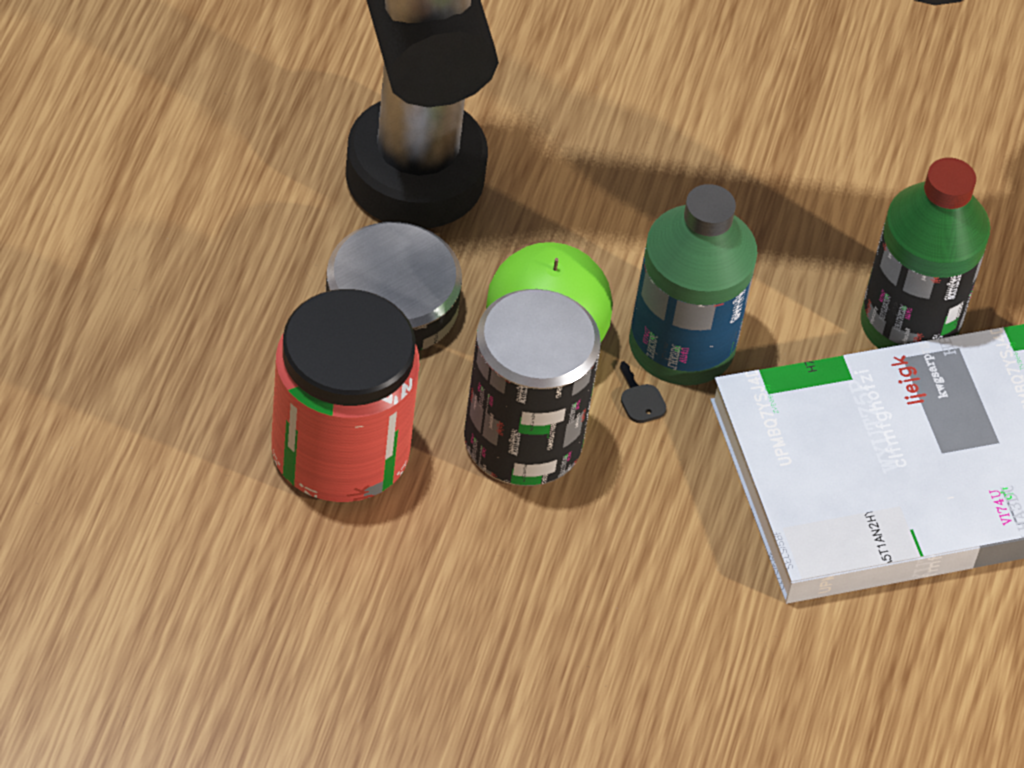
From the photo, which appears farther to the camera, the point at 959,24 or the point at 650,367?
the point at 959,24

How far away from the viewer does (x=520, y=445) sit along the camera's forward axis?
2164mm

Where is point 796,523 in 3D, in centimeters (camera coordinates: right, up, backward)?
(17.2, -8.5, -217.6)

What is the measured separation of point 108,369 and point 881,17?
1.985 feet

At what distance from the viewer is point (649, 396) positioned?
2.25 meters

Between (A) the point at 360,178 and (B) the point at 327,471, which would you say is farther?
(A) the point at 360,178

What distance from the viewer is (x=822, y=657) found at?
2.15m

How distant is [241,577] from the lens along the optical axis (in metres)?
2.15

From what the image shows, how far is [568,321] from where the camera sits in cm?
214.3

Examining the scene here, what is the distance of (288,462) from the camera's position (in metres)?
2.17

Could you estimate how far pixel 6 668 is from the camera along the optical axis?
2095mm

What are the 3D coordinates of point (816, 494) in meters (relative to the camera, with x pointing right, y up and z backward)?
(0.186, -0.067, -2.190)

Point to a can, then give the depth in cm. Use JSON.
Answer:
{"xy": [402, 274], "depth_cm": 224.8}

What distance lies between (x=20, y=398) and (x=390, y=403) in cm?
25.0

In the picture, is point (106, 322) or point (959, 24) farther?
point (959, 24)

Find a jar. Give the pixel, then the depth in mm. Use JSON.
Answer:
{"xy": [344, 395], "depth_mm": 2095}

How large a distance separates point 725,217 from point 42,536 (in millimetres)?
453

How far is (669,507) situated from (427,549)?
153mm

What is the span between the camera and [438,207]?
2.30 metres
